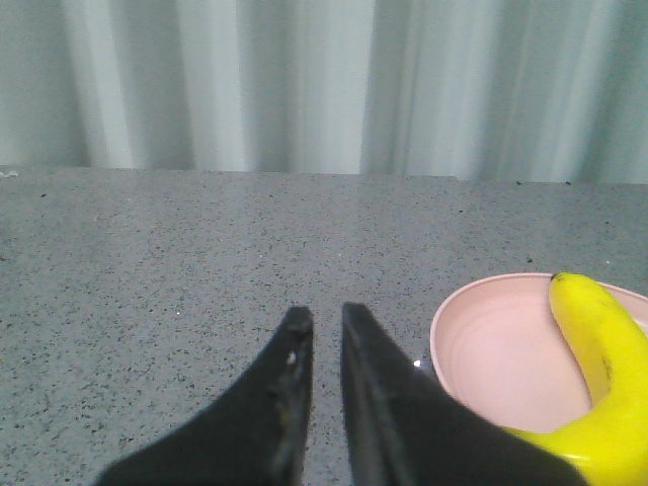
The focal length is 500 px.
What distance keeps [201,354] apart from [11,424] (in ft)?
0.376

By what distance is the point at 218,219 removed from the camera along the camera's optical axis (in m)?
0.530

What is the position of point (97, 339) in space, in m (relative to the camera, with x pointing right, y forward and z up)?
(-0.162, 0.358, -0.083)

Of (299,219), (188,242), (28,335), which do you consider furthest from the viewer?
(299,219)

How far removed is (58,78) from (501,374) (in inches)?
23.11

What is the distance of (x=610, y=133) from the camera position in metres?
0.625

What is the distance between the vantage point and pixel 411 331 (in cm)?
37.6

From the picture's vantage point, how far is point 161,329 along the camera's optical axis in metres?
0.371

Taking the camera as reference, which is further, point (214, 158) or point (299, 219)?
point (214, 158)

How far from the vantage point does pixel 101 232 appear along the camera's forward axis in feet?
1.629

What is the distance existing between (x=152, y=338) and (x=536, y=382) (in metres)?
0.265

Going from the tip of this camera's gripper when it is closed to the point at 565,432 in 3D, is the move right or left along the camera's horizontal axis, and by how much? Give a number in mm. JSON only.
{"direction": "right", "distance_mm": 119}

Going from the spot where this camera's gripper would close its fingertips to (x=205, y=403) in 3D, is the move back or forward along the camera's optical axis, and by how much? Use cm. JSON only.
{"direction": "forward", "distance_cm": 19.4}

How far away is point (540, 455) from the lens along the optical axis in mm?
57

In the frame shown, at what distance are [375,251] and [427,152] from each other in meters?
0.215

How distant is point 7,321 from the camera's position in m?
0.373

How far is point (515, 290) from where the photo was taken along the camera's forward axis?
15.34 inches

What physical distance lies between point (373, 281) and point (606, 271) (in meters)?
0.216

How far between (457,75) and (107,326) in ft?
1.501

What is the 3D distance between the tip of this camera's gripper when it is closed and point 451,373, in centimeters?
23.5

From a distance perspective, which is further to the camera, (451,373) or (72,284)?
(72,284)

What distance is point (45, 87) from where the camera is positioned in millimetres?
611

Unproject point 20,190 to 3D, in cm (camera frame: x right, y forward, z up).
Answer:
(-34.7, 57.6, 3.6)

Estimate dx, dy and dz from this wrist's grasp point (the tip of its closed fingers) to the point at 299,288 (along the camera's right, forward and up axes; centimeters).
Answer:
(-2.1, 30.6, -2.2)

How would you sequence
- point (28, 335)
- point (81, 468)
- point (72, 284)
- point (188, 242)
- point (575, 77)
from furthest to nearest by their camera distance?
point (575, 77) > point (188, 242) > point (72, 284) > point (28, 335) > point (81, 468)

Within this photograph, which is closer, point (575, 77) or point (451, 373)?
point (451, 373)

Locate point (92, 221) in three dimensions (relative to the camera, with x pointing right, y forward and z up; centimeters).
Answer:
(-23.9, 51.7, 0.2)
